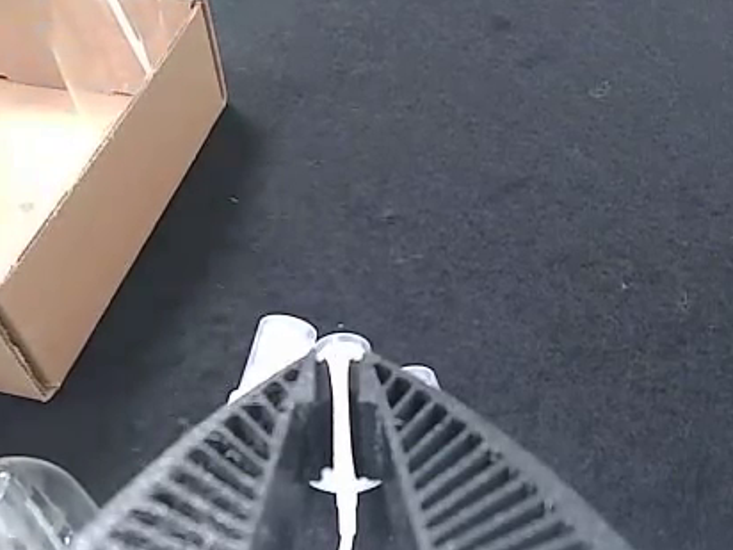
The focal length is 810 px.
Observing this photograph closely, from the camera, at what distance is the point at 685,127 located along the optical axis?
31.0cm

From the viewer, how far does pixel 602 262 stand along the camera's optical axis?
0.880 feet

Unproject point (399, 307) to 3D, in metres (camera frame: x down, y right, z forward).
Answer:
(0.010, 0.011, 0.262)

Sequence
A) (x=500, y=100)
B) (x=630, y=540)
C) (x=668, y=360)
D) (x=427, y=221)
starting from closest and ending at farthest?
(x=630, y=540)
(x=668, y=360)
(x=427, y=221)
(x=500, y=100)

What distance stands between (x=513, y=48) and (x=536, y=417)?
18.5cm

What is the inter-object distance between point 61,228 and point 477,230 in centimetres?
13.5

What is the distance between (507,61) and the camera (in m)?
0.34

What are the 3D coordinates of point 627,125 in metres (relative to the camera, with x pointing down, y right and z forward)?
(-0.059, 0.103, 0.313)

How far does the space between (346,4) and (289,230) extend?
149 mm

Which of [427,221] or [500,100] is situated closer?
[427,221]

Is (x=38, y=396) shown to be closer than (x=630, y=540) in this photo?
No

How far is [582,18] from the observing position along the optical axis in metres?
0.36

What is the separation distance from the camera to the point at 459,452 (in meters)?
0.10

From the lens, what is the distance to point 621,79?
332 millimetres

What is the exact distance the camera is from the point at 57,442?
9.40 inches

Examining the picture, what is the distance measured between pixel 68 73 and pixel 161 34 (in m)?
0.04

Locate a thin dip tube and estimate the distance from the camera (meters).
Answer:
[335,469], 0.125 meters

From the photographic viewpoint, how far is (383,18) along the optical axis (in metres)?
0.37
